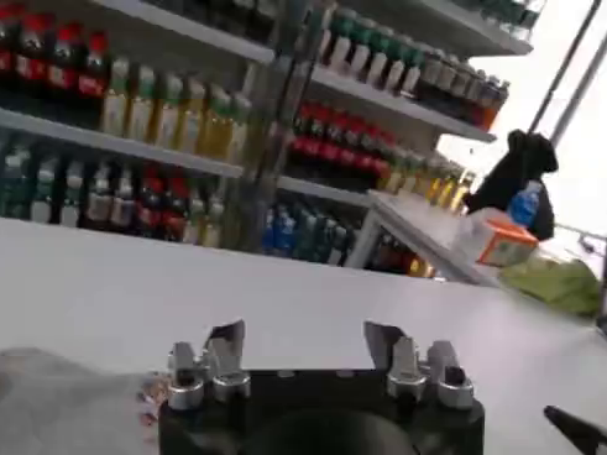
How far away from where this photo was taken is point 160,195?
1.240 metres

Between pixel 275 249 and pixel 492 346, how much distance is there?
947mm

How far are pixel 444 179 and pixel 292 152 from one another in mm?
669

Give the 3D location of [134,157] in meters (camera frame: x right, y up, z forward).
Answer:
(-0.575, 0.237, 1.357)

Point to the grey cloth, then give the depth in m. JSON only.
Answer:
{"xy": [10, 397], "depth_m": 0.251}

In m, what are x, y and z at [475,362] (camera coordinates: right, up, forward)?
(0.216, -0.171, 0.521)

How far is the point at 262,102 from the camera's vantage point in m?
1.243

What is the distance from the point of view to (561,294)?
0.876 meters

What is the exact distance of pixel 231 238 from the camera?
1.322 meters

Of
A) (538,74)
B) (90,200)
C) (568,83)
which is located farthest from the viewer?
(568,83)

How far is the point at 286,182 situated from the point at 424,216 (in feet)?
1.482

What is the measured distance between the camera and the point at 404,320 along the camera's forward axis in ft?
1.831

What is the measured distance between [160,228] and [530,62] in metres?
2.019

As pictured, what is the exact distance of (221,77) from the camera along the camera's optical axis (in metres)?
1.508

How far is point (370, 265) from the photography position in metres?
1.669

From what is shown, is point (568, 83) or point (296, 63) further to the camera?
point (568, 83)

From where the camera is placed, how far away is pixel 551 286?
878 millimetres

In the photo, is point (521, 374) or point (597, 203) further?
point (597, 203)
